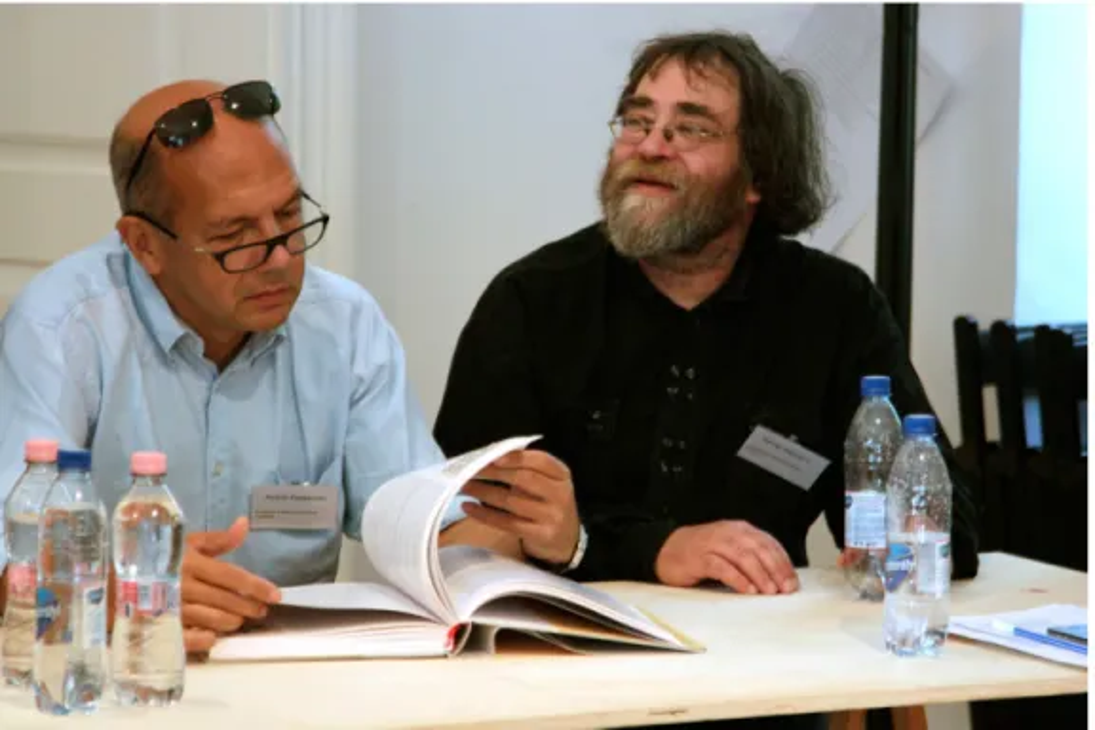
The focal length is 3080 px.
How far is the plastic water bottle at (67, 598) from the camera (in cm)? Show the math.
Edges: (75, 450), (67, 714)
Real size ~ 24.6 cm
Size in pixels = sqrt((75 - 67)**2 + (714 - 450)**2) = 264 px
Distance = focal length * real size / size in pixels = 3080 * 24.6 / 264 = 287.0 cm
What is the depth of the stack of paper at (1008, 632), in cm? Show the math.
Edges: (949, 620), (1087, 648)
Real size ~ 14.6 cm
Size in pixels = sqrt((1087 - 949)**2 + (648 - 620)**2) = 141 px
Distance = focal length * real size / size in pixels = 3080 * 14.6 / 141 = 318.9 cm
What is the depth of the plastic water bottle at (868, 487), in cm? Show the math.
Edges: (887, 375), (860, 597)
Real size ~ 25.1 cm
Size in pixels = sqrt((887 - 860)**2 + (597 - 375)**2) = 224 px
Distance = focal length * real size / size in pixels = 3080 * 25.1 / 224 = 345.1 cm
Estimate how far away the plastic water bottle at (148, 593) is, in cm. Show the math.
Edges: (148, 452), (148, 704)
Real size ~ 23.5 cm
Size in pixels = 704 - 452 = 252 px
Distance = focal length * real size / size in pixels = 3080 * 23.5 / 252 = 287.2 cm
